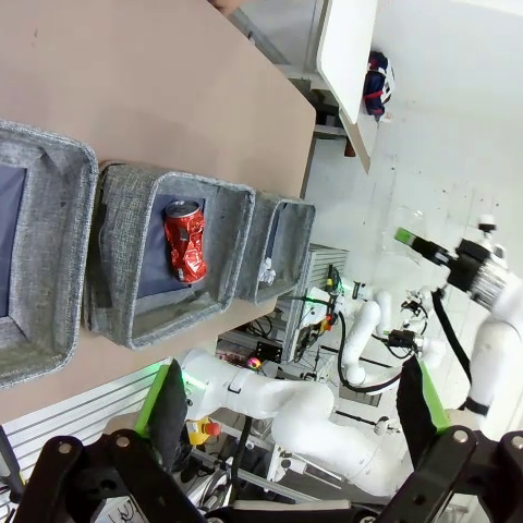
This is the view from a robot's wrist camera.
how long is the red can actually, not in the image
A: 4.8cm
B: 12.8cm
C: 7.8cm
D: 2.9cm
B
What's the grasp width for the red can?
A: 10.4cm
B: 20.9cm
C: 5.2cm
D: 41.9cm
C
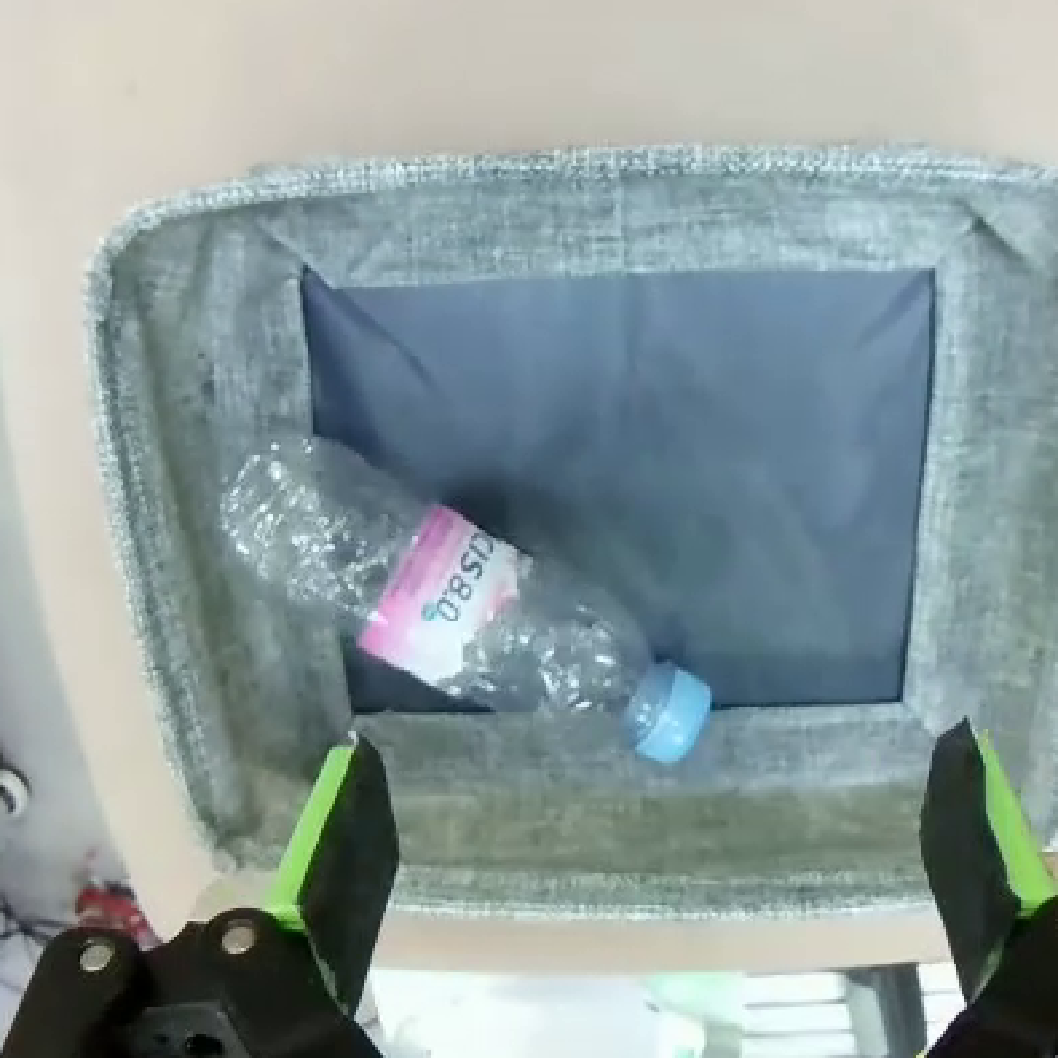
how long is the pink label actually, not in the image
A: 2.6cm
B: 4.9cm
C: 9.0cm
D: 16.6cm
B
What's the grasp width for the pink label?
A: 1.6cm
B: 0.5cm
C: 0.9cm
D: 3.0cm
D
